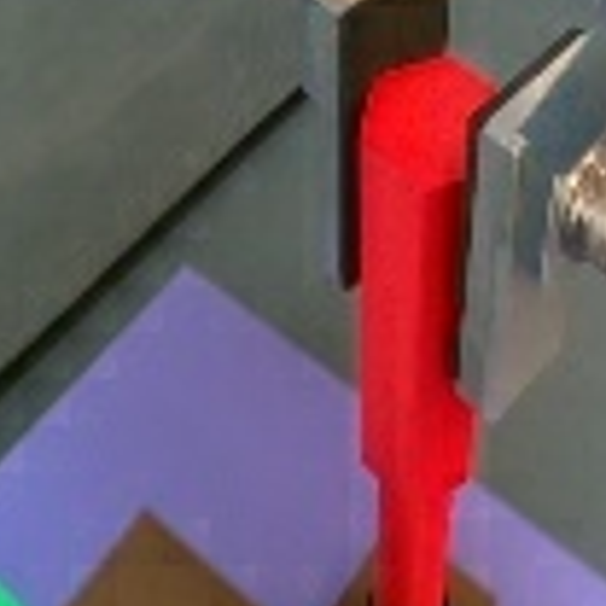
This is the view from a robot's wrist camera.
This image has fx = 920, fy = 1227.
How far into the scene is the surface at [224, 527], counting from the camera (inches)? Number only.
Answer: 9.1
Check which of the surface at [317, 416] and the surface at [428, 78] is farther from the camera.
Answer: surface at [317, 416]
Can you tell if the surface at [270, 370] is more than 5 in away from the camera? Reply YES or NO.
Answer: YES
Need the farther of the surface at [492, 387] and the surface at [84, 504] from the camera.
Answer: surface at [84, 504]
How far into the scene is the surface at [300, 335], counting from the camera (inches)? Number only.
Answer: 13.4
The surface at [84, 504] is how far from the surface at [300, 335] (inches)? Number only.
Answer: 4.7
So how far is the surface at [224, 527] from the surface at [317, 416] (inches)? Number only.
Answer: 1.4
